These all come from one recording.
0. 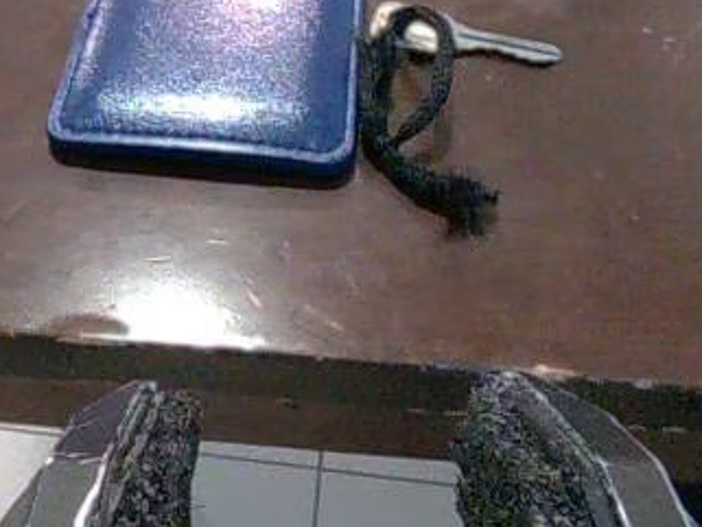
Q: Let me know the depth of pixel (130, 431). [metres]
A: 0.090 meters
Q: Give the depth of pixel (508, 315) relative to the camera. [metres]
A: 0.186 meters
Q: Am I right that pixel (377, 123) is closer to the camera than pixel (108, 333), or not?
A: no
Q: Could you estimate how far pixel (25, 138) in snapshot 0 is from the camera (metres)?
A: 0.202 meters
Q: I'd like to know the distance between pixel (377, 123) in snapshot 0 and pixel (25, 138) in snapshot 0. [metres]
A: 0.082 meters
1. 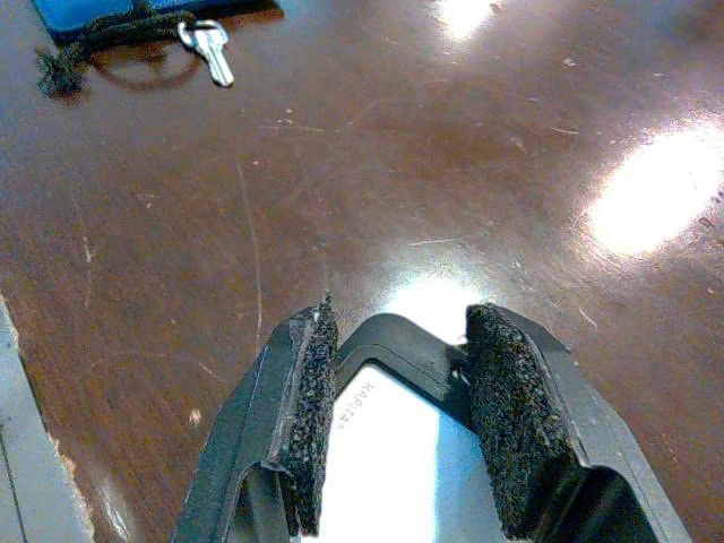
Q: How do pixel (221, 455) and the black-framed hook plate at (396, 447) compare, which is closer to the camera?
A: pixel (221, 455)
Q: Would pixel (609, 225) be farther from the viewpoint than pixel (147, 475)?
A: yes
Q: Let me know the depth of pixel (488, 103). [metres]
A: 0.195 meters
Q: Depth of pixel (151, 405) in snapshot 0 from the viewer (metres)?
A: 0.096 meters
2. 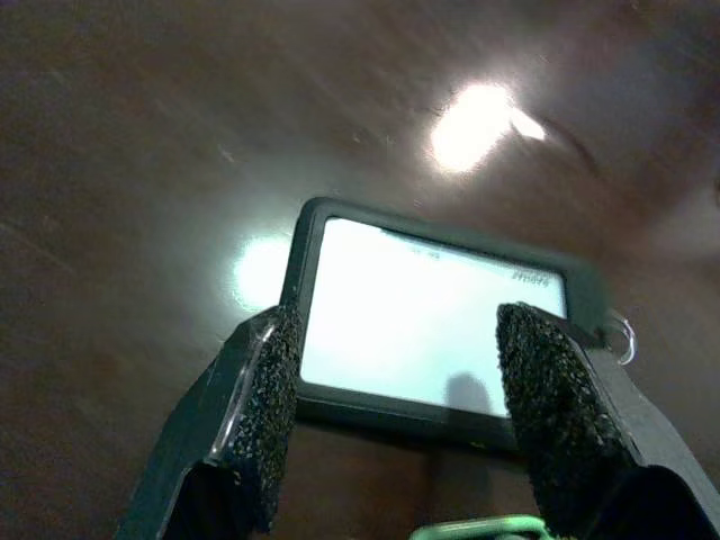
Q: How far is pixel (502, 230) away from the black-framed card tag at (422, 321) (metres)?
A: 0.059 meters
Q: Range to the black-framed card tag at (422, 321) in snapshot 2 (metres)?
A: 0.124 meters
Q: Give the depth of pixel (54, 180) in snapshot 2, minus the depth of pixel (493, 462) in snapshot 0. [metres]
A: 0.022 meters
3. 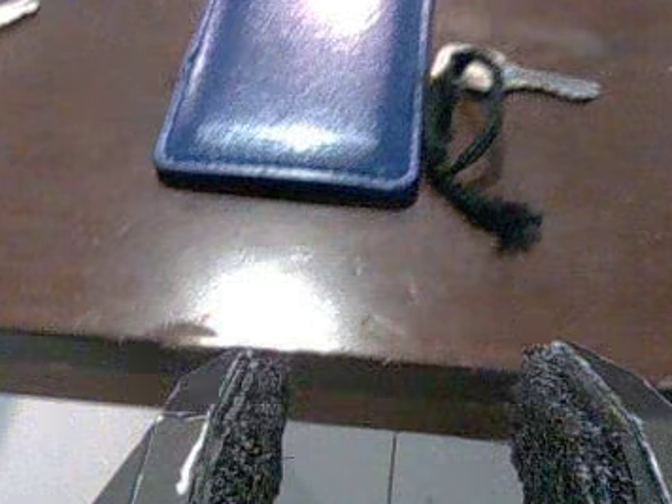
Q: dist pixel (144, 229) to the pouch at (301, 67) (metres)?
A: 0.066 meters
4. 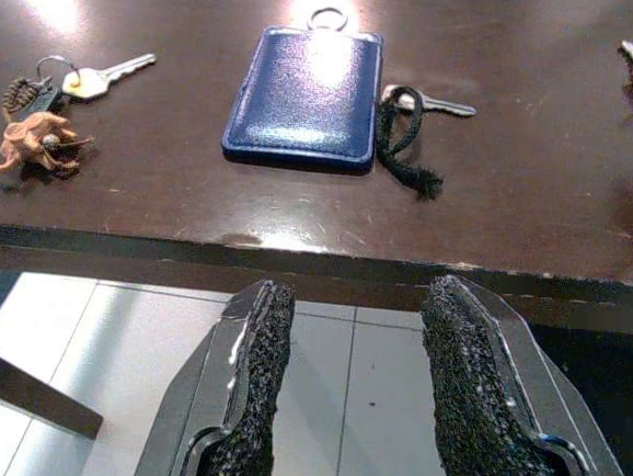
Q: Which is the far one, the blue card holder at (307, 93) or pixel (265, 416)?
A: the blue card holder at (307, 93)
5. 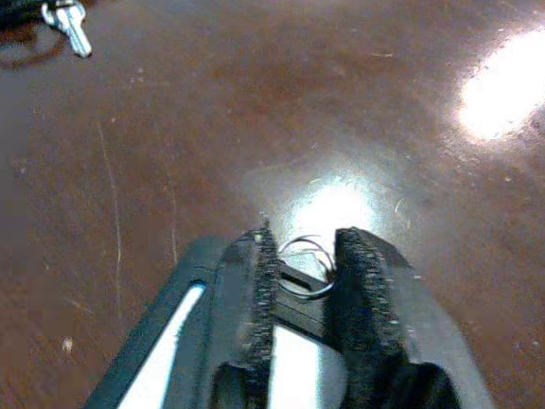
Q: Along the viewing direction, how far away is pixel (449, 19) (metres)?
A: 0.203 meters
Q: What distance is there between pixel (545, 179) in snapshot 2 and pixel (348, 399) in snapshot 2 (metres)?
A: 0.138 meters
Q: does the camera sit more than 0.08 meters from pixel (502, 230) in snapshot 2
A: yes
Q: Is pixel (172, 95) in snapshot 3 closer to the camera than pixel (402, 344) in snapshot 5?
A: no
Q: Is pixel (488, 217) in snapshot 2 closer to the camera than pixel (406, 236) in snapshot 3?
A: yes
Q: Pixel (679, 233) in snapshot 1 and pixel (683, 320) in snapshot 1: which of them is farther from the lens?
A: pixel (679, 233) in snapshot 1
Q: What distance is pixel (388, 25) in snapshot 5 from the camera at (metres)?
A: 0.199 meters
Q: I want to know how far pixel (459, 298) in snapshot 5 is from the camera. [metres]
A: 0.114 meters
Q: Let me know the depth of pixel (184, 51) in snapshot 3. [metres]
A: 0.237 meters
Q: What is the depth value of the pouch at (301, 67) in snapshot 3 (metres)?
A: 0.220 meters
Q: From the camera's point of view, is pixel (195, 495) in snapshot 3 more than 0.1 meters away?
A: no
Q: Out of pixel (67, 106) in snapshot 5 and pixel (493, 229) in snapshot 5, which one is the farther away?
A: pixel (67, 106) in snapshot 5
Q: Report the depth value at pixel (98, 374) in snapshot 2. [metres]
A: 0.101 meters
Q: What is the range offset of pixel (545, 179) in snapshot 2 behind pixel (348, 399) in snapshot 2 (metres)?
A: 0.087 meters
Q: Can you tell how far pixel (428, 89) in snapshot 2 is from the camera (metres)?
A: 0.203 meters
